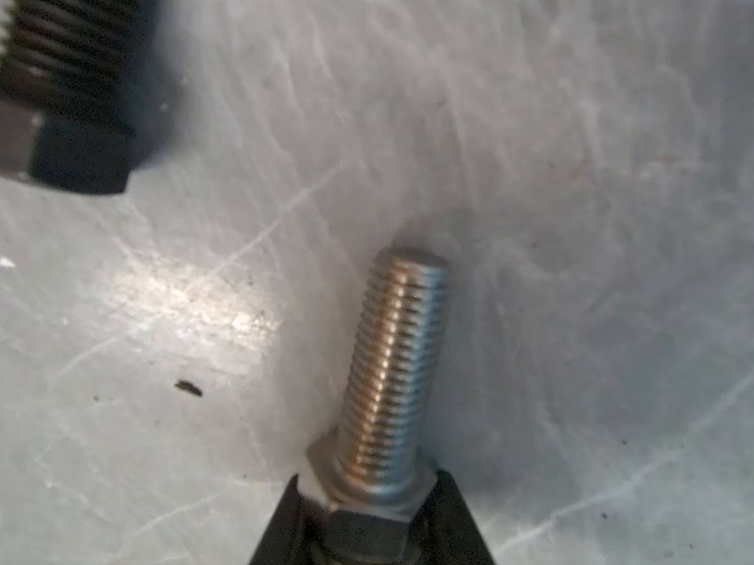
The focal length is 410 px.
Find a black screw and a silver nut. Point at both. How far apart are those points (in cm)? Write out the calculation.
Black screw: pixel (31, 120), depth ≈ 5.4 cm
Silver nut: pixel (362, 529), depth ≈ 7.3 cm
Gap in the image plane ≈ 7.5 cm
Depth gap = 7.3 − 5.4 = 1.9 cm
Total distance = √(gap in the image plane² + depth gap²) = √(7.5² + 1.9²) = 7.7 cm
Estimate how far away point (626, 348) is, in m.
0.086
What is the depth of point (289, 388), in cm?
9.1
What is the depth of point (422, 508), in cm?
8.1
